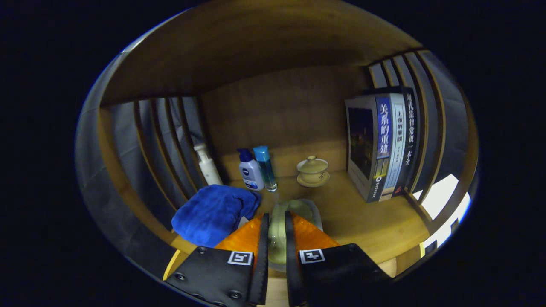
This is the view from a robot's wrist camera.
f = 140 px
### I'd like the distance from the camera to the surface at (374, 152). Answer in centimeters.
Close to 21.8 centimeters.

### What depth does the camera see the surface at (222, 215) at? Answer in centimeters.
It's 22.2 centimeters away.

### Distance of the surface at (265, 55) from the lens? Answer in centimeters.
The camera is 21.3 centimeters from the surface at (265, 55).

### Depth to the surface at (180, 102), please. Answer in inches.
I'd say 11.9 inches.

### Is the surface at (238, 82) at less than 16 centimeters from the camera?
No

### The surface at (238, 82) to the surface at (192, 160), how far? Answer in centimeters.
Looks like 29.8 centimeters.

